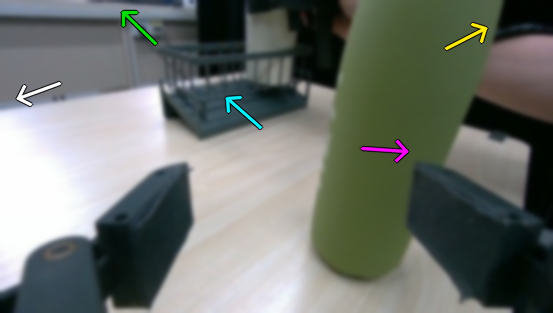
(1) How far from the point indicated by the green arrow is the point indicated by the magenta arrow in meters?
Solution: About 1.714m.
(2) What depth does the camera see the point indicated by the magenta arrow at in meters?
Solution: 0.142m from the camera.
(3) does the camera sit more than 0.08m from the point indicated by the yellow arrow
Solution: yes
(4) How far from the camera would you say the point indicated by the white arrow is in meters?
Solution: Roughly 1.300m.
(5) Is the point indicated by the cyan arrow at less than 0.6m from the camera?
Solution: yes
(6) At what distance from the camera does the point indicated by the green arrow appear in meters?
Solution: Looks like 1.436m.
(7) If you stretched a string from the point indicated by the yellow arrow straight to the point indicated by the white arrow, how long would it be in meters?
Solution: Around 1.755m.
